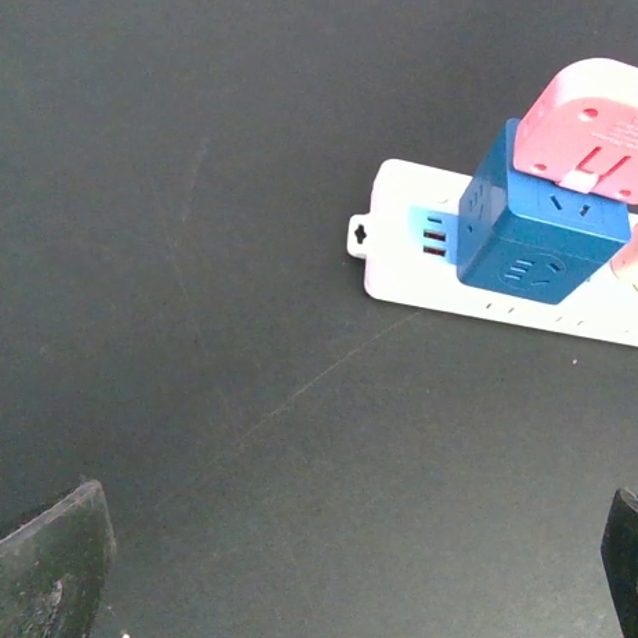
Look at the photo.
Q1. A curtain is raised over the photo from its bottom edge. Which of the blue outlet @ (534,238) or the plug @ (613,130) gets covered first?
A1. the blue outlet

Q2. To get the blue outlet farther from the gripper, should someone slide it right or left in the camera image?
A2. right

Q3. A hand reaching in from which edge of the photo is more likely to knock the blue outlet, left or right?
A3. right

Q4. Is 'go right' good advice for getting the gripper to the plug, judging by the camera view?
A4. yes

